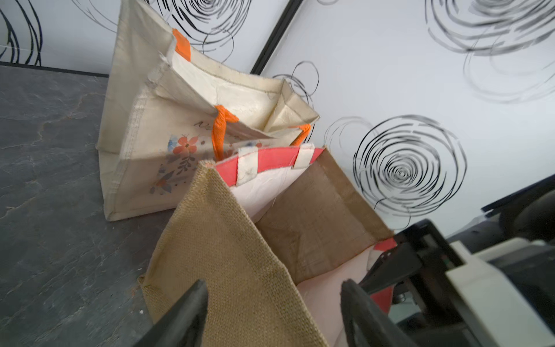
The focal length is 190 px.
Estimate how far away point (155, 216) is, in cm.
33.9
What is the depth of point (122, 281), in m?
0.26
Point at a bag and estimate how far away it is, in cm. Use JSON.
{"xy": [176, 97], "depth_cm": 20.9}
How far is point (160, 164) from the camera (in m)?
0.30
